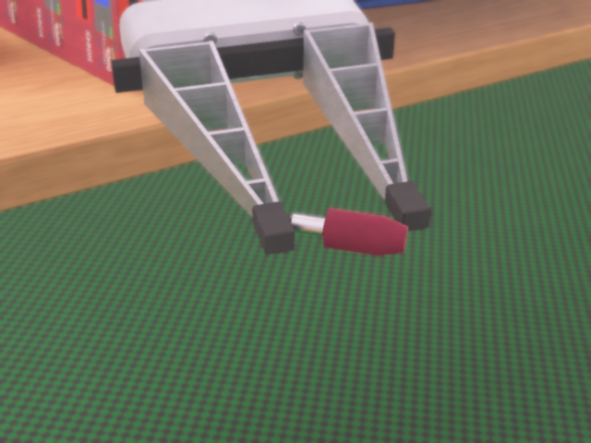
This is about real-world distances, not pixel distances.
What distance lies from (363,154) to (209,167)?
50 millimetres

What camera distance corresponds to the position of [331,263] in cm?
219.2

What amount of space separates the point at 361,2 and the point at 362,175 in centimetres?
181.8

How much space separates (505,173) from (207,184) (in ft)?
2.66

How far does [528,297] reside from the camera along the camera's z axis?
2.08 metres

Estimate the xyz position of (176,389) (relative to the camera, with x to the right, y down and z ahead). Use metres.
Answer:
(-0.214, 0.304, 1.763)

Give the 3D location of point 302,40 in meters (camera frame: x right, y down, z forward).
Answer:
(0.003, -0.068, 0.368)

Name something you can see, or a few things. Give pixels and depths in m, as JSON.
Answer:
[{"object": "plug", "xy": [355, 232], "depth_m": 0.277}]

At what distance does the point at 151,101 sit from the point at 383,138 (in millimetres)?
86

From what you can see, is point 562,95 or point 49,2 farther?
point 562,95

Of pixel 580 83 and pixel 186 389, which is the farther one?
pixel 580 83

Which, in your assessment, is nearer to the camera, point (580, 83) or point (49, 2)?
point (49, 2)

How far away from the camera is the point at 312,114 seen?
643mm

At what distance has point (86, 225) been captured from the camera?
91.50 inches

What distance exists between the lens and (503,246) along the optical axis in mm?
2283

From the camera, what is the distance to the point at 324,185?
255.9cm

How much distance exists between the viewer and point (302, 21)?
1.210 ft

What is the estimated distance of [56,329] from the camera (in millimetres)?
1929
